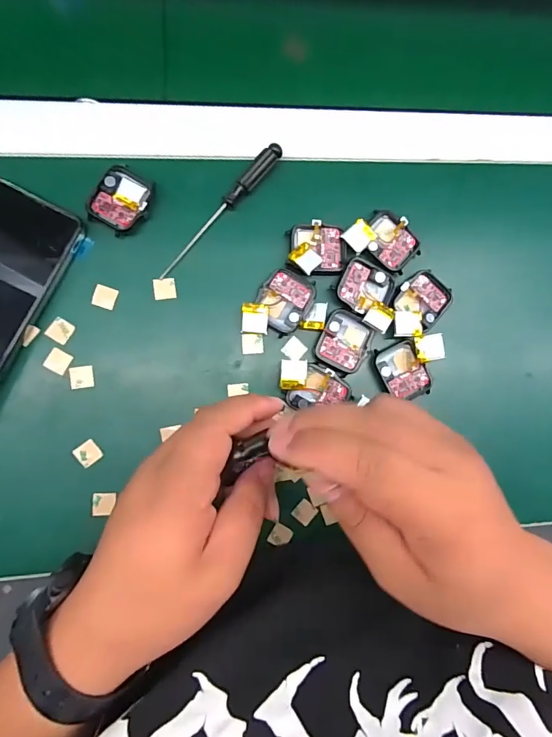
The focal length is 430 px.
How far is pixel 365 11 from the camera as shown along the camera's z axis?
34.3 centimetres

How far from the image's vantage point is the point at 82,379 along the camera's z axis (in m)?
0.324

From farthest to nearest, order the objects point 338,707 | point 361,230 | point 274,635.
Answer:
point 361,230 > point 274,635 > point 338,707

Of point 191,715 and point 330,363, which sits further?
point 330,363

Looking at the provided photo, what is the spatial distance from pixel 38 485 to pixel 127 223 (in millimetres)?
196

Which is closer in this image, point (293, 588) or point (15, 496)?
point (293, 588)

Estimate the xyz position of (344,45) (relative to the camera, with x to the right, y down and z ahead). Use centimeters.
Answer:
(5.7, -26.8, 35.0)

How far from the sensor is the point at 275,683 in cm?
23.2

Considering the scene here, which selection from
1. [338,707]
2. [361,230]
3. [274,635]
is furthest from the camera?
[361,230]

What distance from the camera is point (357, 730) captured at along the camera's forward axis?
20.7 cm

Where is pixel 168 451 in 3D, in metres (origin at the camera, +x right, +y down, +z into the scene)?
(-0.051, 0.040, 0.217)

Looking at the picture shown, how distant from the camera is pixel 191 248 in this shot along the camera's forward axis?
0.329m

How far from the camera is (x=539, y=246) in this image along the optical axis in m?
0.488

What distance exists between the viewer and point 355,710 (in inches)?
8.55

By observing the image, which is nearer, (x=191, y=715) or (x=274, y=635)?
(x=191, y=715)

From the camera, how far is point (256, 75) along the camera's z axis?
35.5cm

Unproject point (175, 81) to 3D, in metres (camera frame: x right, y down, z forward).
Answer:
(-0.078, -0.229, 0.348)

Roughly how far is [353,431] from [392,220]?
0.708 ft

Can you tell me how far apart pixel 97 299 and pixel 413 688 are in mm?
313

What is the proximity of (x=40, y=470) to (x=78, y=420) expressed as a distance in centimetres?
4.3

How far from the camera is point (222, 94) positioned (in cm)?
35.9

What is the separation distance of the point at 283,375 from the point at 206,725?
198 mm

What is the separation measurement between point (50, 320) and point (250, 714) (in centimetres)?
27.6
